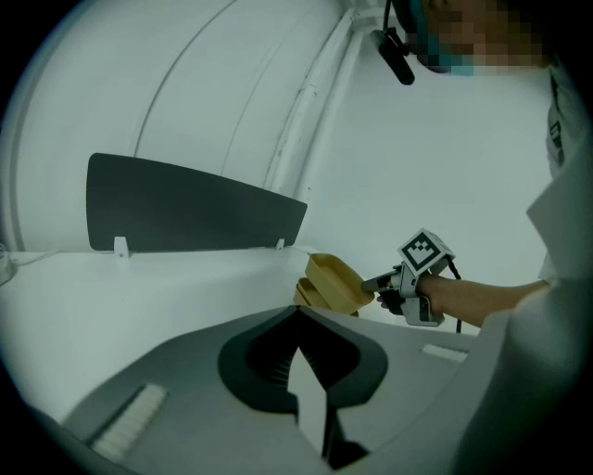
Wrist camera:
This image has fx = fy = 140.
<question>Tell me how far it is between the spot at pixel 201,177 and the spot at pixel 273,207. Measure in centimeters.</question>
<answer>My estimate is 28.9 cm.</answer>
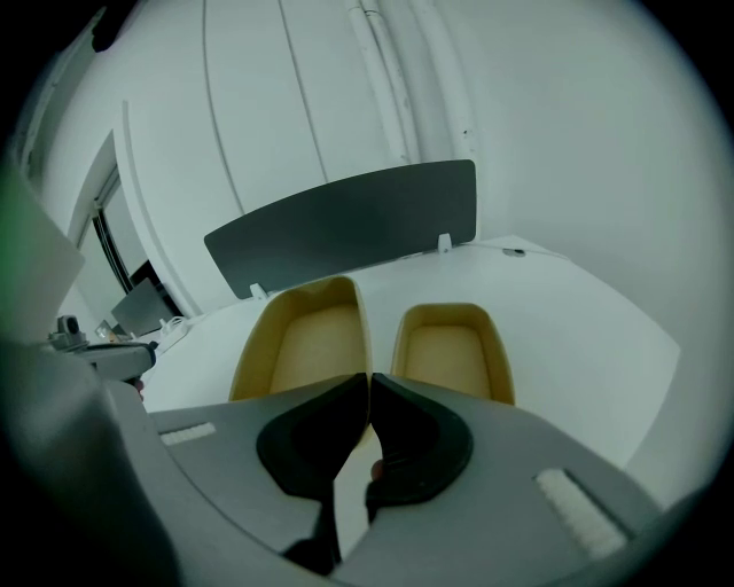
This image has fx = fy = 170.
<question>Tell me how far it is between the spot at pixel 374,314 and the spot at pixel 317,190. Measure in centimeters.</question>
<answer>My estimate is 32.0 cm.</answer>
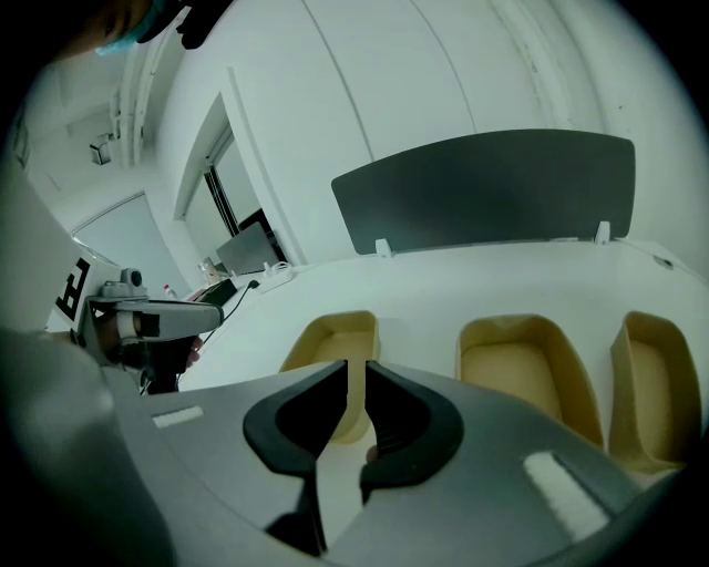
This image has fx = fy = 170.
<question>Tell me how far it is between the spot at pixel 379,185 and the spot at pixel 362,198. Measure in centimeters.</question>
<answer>My estimate is 5.7 cm.</answer>
